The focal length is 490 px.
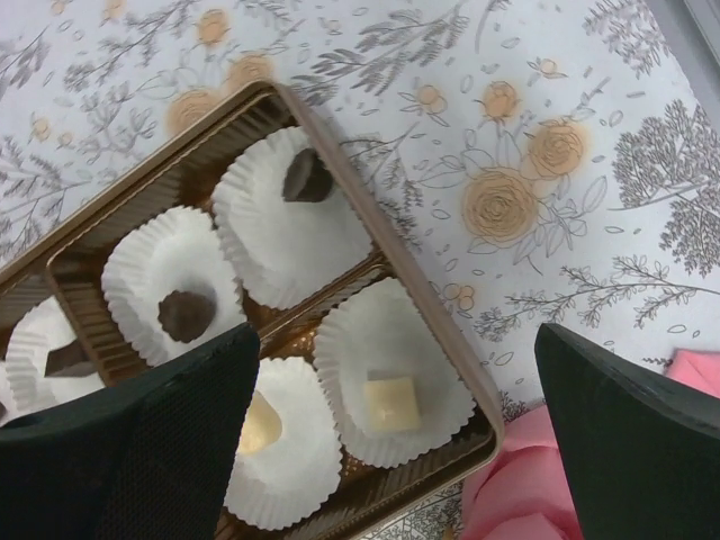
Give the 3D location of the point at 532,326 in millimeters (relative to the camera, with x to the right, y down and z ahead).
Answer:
(91, 30, 248)

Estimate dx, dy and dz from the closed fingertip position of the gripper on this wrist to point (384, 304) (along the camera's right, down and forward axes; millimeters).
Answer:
(1, -1, 116)

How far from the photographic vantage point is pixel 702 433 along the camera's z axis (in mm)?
65

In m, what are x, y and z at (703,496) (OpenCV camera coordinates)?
(0.049, 0.032, 0.064)

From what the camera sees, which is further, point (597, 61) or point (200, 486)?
point (597, 61)

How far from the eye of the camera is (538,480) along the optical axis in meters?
0.23

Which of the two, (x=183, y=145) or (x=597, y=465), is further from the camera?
(x=183, y=145)

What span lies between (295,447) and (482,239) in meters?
0.15

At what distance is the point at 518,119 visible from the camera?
0.25m

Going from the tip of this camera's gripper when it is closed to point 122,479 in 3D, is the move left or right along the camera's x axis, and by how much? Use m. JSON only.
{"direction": "left", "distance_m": 0.050}

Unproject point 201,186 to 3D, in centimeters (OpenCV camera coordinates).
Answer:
(-8.6, -4.6, 27.5)

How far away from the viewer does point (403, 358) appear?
0.865 ft

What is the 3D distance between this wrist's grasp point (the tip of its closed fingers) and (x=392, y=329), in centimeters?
11.6

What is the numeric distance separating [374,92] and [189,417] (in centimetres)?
21.3

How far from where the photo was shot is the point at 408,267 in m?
0.24

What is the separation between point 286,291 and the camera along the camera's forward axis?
10.82 inches

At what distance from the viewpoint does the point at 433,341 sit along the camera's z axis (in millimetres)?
259

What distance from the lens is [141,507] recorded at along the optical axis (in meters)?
0.09

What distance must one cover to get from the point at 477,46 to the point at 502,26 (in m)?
0.02

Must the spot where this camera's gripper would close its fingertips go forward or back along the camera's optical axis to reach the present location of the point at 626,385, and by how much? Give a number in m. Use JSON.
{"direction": "back", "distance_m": 0.059}

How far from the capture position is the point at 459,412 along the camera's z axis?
25.7 cm

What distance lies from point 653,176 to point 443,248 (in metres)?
0.11

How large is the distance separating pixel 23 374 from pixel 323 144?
22.6 centimetres

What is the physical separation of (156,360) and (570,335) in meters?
0.23

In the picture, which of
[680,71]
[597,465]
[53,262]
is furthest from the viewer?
[53,262]

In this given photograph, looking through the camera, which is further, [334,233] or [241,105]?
[334,233]

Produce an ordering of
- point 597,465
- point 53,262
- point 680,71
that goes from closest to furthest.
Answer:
point 597,465
point 680,71
point 53,262
